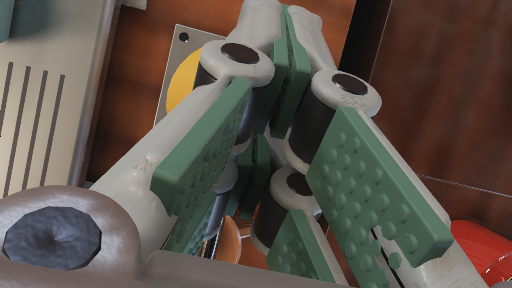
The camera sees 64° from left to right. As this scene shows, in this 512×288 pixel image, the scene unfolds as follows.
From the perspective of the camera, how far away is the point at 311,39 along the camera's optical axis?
0.344ft

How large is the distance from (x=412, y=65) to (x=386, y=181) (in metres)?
0.325

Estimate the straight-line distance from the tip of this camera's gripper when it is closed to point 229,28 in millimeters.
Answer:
225

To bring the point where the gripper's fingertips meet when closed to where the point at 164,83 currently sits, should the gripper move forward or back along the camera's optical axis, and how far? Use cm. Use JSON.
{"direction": "forward", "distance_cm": 20.7}

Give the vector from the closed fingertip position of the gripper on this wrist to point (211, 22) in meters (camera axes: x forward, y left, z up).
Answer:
(0.207, 0.038, 0.085)

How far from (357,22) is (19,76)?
315mm

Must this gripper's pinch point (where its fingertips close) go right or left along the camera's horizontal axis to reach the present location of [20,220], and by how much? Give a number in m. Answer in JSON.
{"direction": "left", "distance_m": 0.024}

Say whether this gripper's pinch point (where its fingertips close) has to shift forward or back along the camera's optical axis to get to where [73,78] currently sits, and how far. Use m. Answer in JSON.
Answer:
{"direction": "forward", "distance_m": 0.172}

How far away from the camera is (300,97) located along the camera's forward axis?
94mm

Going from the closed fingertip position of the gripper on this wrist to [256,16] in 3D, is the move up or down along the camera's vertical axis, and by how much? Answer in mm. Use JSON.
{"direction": "up", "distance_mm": 19}

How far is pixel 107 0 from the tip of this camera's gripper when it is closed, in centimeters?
21.9

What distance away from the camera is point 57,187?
0.142 feet

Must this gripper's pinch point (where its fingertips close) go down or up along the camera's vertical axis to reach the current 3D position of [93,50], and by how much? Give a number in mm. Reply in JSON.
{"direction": "up", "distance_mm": 53}

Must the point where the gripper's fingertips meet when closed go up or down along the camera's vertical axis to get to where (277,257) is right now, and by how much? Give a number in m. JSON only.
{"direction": "down", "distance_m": 0.043}

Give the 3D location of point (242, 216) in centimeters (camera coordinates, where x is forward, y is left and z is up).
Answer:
(11.7, 0.4, -2.1)

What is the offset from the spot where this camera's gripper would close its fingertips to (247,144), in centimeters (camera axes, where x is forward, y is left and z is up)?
(-3.5, 0.3, -1.5)

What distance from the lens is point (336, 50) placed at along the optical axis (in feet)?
1.150

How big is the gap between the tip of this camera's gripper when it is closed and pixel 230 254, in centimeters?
21.1

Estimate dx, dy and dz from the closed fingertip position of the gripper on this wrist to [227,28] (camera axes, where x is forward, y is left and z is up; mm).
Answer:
(209, 25, 80)

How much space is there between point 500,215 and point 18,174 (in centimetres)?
42.6
